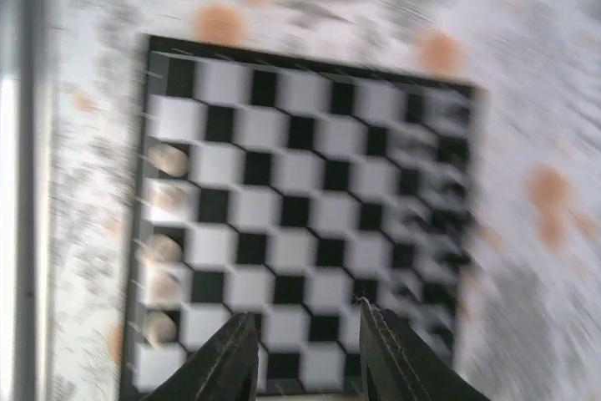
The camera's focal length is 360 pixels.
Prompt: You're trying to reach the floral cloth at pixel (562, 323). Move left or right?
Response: right

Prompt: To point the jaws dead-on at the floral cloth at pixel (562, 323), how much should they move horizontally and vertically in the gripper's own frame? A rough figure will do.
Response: right 25cm and down 19cm

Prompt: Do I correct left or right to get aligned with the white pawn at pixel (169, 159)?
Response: left

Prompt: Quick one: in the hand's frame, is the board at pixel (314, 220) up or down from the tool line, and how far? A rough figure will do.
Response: down 7cm

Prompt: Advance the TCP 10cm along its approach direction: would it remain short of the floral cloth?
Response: yes

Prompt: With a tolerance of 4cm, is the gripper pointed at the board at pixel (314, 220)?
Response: no

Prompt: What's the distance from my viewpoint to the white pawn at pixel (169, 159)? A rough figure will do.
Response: approx. 27cm

